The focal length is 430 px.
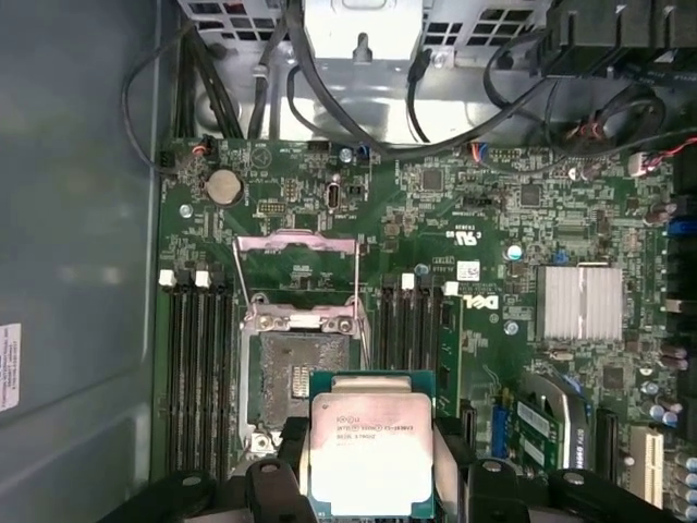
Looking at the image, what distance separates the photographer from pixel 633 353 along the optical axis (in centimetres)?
25.1

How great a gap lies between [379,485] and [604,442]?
16.8cm

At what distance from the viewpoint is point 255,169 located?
0.258m

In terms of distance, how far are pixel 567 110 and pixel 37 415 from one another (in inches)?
12.00

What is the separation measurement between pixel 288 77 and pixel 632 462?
30.6 centimetres

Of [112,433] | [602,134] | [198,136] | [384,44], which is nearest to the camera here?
[384,44]

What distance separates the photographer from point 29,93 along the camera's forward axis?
0.149 m

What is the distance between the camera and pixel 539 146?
0.262m

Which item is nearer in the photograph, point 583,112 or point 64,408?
point 64,408

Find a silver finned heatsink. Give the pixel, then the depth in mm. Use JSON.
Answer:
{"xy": [579, 302], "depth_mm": 241}

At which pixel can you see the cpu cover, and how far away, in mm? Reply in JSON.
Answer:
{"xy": [296, 238], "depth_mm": 254}

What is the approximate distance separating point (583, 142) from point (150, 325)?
0.274 m

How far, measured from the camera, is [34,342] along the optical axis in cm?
16.2

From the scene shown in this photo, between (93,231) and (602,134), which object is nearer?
(93,231)

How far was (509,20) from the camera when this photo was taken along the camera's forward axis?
9.19 inches

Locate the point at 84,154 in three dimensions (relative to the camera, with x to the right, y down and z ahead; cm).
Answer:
(-11.3, -4.8, 18.5)

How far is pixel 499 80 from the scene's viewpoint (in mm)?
268

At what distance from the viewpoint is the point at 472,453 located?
0.121m

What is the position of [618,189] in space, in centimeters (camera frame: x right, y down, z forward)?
(16.1, -4.6, 25.3)

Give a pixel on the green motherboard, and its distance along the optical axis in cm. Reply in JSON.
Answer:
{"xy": [479, 196], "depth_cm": 25.3}
